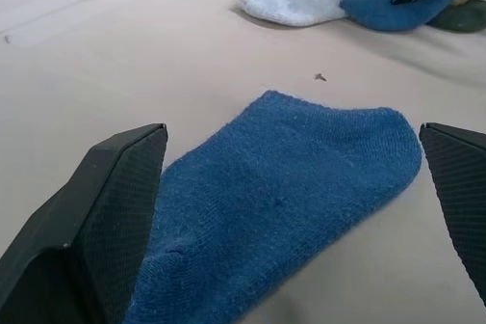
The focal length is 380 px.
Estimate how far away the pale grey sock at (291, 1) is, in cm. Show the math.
Physical size ≈ 8.2 cm
Opposite edges: (240, 1), (339, 1)
Size in the image = 339 - 240 = 99 px
Distance from the camera = focal length × physical size / size in the image = 380 × 8.2 / 99 = 31.5 cm
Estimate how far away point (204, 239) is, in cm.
14.1
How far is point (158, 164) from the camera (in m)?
0.096
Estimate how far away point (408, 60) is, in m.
0.265
